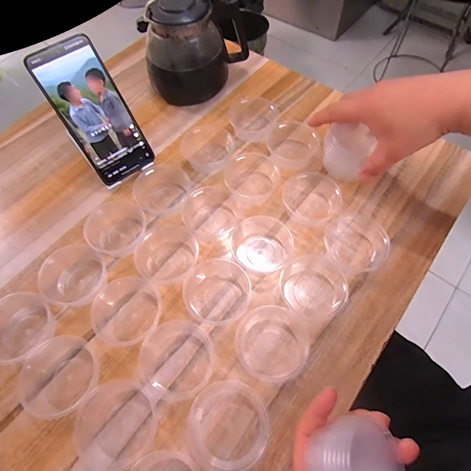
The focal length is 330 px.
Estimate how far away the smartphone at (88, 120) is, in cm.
40.3
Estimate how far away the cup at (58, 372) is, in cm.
31.5
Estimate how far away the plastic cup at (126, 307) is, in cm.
34.2
